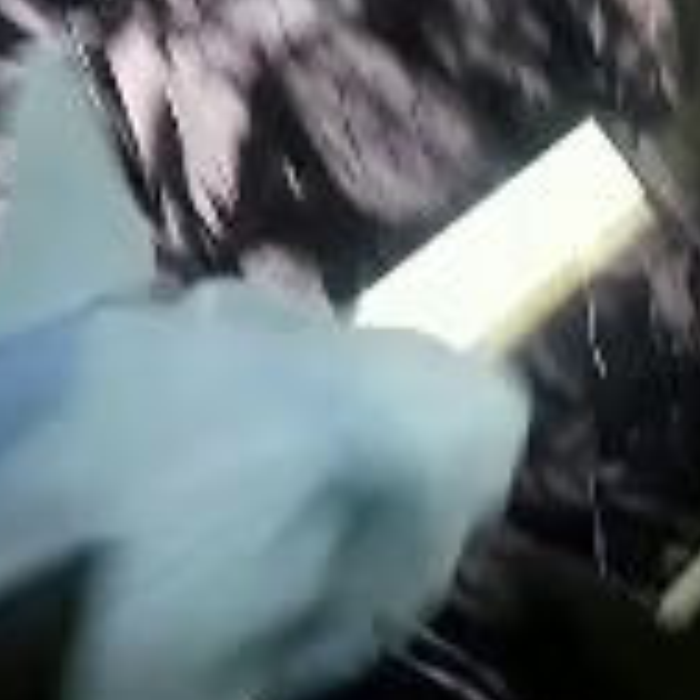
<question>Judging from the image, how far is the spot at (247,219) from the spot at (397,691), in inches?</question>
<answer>6.1 in</answer>
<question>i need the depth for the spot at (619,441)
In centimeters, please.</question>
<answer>46.9 cm</answer>
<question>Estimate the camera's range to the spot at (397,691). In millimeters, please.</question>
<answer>406 mm</answer>
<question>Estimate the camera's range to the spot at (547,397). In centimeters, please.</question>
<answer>45.9 cm</answer>
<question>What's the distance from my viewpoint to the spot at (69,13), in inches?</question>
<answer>16.5 in</answer>
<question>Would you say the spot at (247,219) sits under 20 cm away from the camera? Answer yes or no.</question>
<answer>no</answer>
